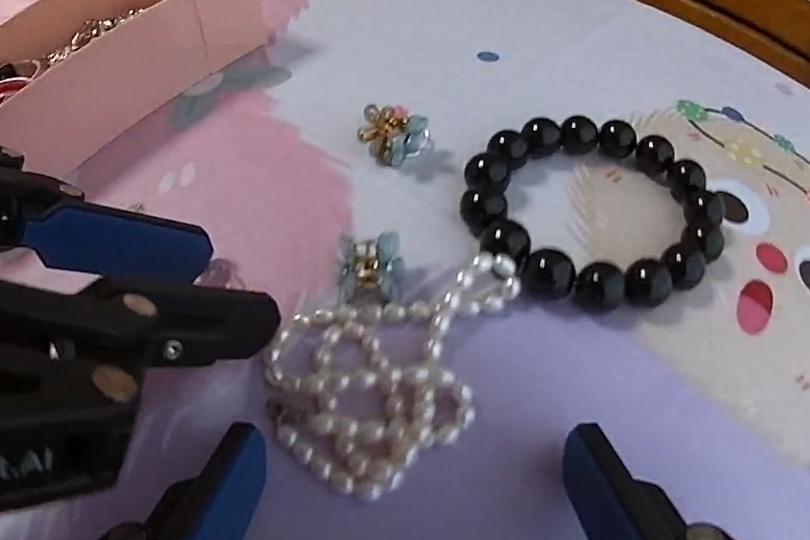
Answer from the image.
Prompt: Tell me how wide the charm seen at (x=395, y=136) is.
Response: 0.025 m

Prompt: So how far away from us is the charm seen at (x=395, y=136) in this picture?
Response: 0.171 m

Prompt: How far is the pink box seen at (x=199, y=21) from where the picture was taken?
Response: 0.200 m

